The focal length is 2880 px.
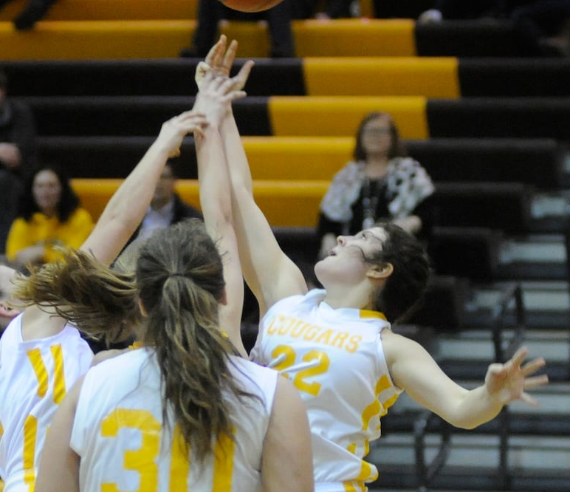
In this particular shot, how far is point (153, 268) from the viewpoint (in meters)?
5.60

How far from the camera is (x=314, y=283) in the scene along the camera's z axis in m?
12.9

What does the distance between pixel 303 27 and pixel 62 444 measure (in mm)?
11606

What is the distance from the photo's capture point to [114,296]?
6308mm

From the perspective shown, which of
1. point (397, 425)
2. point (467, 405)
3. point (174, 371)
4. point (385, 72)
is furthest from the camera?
point (385, 72)

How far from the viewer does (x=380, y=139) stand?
1326cm

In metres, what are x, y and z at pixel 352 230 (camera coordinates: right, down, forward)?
(0.31, -0.07, 13.18)

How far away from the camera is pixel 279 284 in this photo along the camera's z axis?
7805 millimetres

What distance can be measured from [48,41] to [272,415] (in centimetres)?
1279

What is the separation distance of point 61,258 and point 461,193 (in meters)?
8.09

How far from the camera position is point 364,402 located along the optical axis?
7.15 meters

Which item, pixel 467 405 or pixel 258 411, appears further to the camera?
pixel 467 405

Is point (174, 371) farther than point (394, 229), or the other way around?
point (394, 229)

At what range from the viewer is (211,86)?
8.18 metres

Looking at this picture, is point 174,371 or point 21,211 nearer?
point 174,371

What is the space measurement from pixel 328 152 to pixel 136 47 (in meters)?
2.66

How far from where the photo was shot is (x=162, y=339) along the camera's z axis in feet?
18.0

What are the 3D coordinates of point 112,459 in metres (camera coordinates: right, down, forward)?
(-0.32, 0.40, 5.41)

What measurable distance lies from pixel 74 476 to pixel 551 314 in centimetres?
882

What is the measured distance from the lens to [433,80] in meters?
16.2

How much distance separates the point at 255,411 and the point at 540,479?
7.57 metres

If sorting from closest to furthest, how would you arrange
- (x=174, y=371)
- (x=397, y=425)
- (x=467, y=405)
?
1. (x=174, y=371)
2. (x=467, y=405)
3. (x=397, y=425)

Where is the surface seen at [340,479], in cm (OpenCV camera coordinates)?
(14, 58, 713)
